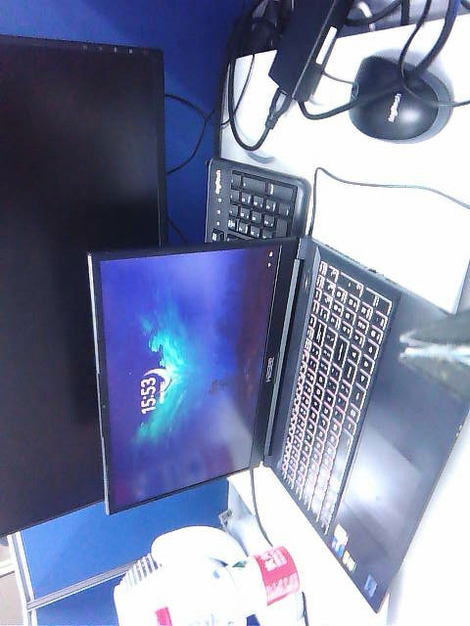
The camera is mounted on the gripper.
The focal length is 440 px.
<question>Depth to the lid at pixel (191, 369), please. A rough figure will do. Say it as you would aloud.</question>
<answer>Five hundred twenty-one millimetres</answer>
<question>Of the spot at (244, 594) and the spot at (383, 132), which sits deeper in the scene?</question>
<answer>The spot at (244, 594)</answer>
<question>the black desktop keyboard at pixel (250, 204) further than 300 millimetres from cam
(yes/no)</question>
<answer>Yes</answer>
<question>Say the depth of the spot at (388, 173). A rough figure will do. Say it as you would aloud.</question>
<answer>Four hundred eight millimetres</answer>
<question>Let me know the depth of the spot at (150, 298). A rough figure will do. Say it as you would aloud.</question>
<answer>Four hundred fifty-four millimetres</answer>
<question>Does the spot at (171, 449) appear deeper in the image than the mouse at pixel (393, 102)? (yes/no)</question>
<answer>Yes</answer>
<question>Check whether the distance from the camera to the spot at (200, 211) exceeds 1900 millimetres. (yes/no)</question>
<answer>No</answer>
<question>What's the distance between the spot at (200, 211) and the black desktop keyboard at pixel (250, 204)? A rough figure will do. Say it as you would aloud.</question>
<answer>Two hundred ten millimetres</answer>
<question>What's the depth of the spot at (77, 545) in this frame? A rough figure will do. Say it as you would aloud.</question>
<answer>Nine hundred thirty-four millimetres</answer>
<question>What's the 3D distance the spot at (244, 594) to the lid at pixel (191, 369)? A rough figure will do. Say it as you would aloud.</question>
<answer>Three hundred four millimetres</answer>
